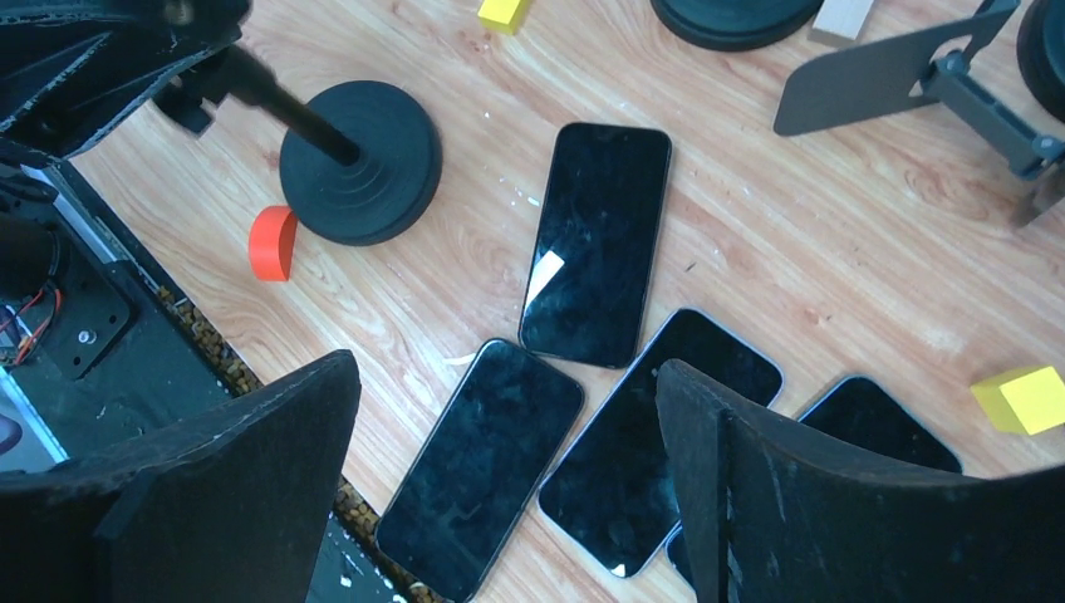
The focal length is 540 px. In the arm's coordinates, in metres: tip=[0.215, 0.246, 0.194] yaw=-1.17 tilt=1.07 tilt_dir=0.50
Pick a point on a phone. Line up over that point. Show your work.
Phone: pixel (604, 197)
Spot straight below the gripper: (574, 383)
Error right in the picture ~ 0.022 m
Error up in the picture ~ 0.110 m
Picture right, in the arm's axes = (cos(yaw), sin(yaw)) = (cos(-1.17), sin(-1.17)) = (0.390, -0.921)
Picture up, in the arm's axes = (-sin(yaw), cos(yaw)) = (0.921, 0.390)
Move = error right * picture right + error up * picture up = 0.022 * (0.390, -0.921) + 0.110 * (0.921, 0.390) = (0.110, 0.023) m
Goal = tip + move = (0.215, 0.246) + (0.110, 0.023) = (0.325, 0.269) m
Length of the move = sqrt(0.110**2 + 0.023**2) = 0.112 m
Lined up before moving (within 0.02 m)? 0.112 >= 0.02, so no
